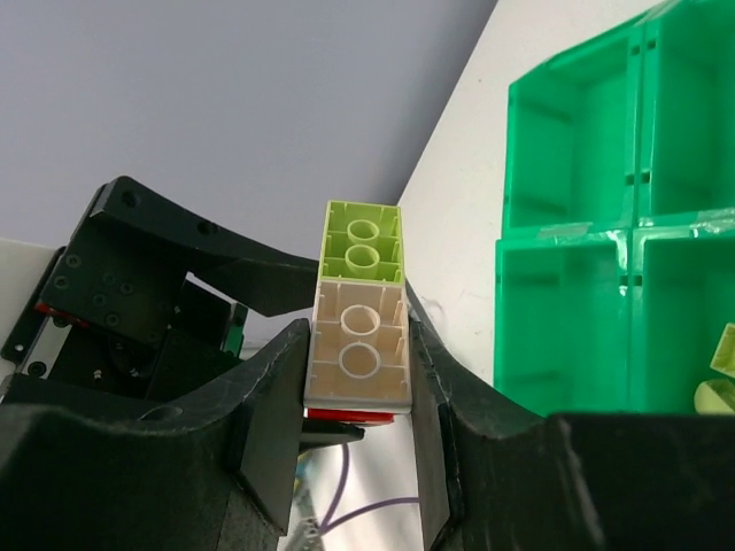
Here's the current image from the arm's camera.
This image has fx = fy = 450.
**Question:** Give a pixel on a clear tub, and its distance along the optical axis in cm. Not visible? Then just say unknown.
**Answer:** unknown

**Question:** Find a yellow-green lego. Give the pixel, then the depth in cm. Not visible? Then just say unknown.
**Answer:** (365, 241), 17.7 cm

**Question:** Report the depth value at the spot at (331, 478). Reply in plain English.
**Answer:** Somewhere near 82.8 cm.

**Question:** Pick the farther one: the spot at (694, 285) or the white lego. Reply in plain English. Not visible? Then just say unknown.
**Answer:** The more distant is the spot at (694, 285).

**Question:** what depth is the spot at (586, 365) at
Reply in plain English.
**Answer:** Somewhere near 39.9 cm.

